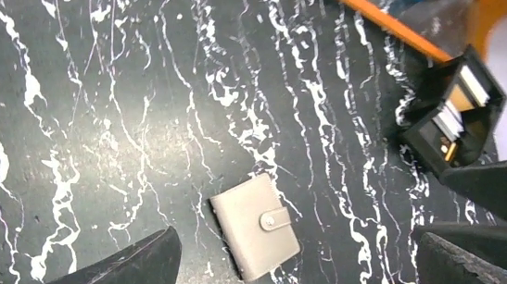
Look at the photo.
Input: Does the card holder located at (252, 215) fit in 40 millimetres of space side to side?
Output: no
